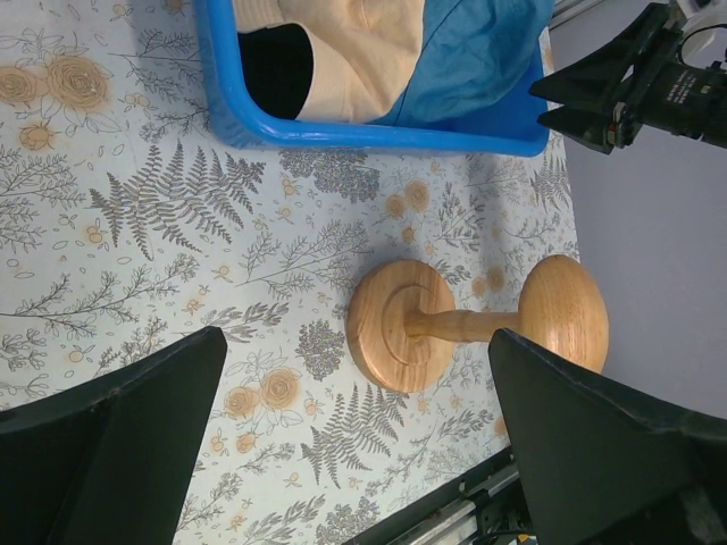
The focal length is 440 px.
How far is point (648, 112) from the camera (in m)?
0.414
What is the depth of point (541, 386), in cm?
10.8
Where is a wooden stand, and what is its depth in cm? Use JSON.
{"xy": [404, 326], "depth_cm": 49.6}
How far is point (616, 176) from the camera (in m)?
0.766
